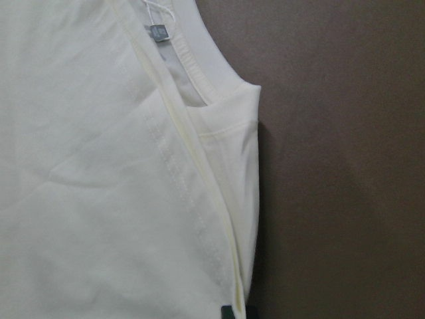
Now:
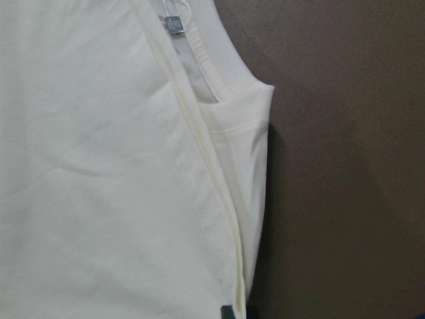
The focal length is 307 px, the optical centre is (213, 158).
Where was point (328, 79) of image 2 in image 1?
[368, 106]
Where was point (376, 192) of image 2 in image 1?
out of view
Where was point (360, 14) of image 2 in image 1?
[399, 39]
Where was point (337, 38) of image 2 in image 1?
[375, 64]
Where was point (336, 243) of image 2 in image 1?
[387, 284]
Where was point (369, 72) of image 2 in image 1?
[412, 98]
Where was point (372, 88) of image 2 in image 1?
[416, 115]
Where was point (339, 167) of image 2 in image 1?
[386, 200]
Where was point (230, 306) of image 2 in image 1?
moved
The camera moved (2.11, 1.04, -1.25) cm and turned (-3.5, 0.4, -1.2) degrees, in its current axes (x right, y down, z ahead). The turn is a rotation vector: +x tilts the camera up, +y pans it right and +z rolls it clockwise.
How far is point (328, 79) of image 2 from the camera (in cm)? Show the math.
In image 1: (368, 106)
Lens distortion: small
With the camera's turn undone = (368, 106) rotated by (3.5, -0.4, 1.2) degrees = (368, 90)
Disparity in x = 368 − 328 = 40 px
Pixels from centre = 368 − 213 = 155 px
Depth = (focal length × move right − pixels from centre × move ahead) ÷ disparity = (307 × 2.11 − 155 × (-1.25)) ÷ 40 = (647.77 − (-193.75)) ÷ 40 = 841.52 ÷ 40 = 21.0 cm
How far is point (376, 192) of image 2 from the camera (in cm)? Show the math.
In image 1: out of view, so can't triangulate
Depth ≈ 19.6 cm
